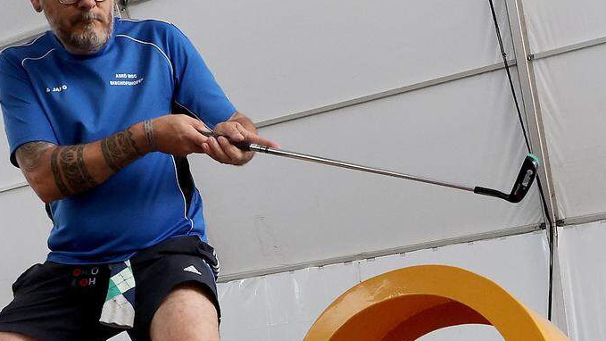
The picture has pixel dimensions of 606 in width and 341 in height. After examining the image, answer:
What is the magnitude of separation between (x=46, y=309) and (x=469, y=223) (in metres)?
8.05

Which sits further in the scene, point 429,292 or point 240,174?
point 240,174

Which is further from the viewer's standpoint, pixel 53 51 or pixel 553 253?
pixel 553 253

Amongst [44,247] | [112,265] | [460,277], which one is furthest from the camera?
[44,247]

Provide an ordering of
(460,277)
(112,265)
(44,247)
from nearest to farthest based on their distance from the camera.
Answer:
(460,277)
(112,265)
(44,247)

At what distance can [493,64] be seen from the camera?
8.68 metres

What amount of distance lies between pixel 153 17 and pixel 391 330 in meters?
8.06

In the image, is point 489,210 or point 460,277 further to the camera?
point 489,210

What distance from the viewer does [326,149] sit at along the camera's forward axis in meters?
9.45

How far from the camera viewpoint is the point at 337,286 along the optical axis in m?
9.79

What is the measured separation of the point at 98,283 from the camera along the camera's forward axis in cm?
174

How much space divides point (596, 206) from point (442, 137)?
178 centimetres

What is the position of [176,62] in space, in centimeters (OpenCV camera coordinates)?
(-30, -26, 201)

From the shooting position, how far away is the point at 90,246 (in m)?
1.80

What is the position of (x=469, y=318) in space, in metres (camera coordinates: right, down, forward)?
(0.34, 0.31, 1.76)

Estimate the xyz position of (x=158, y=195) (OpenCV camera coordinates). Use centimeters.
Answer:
(-32, 5, 185)

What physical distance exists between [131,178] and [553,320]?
25.9 ft

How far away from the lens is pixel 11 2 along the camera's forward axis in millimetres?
9473

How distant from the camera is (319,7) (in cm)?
876

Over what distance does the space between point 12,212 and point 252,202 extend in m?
3.23

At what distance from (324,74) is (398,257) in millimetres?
2262

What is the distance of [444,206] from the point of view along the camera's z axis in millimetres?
9427

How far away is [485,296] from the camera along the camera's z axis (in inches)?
56.2
